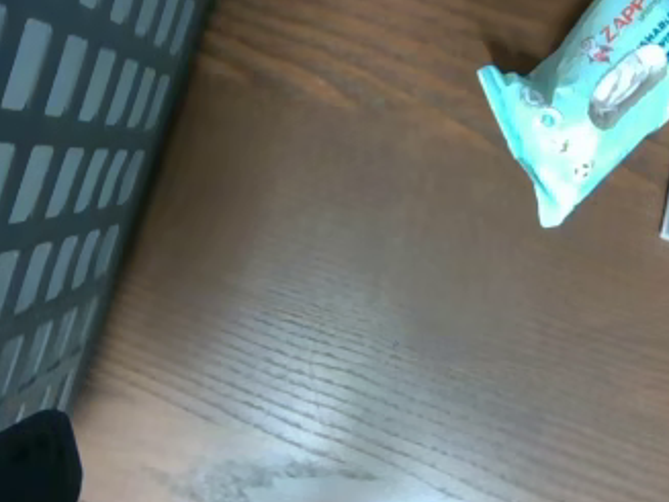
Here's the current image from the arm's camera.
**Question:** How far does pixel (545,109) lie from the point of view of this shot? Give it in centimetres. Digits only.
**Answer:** 28.7

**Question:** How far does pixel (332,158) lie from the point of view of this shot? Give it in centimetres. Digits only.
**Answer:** 34.7

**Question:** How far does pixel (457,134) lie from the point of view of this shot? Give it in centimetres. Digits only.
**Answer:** 33.6

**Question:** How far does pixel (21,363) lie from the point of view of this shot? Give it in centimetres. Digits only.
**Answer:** 27.9

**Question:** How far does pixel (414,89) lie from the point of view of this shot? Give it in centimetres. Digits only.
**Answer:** 33.7

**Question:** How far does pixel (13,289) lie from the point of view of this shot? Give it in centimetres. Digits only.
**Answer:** 24.8

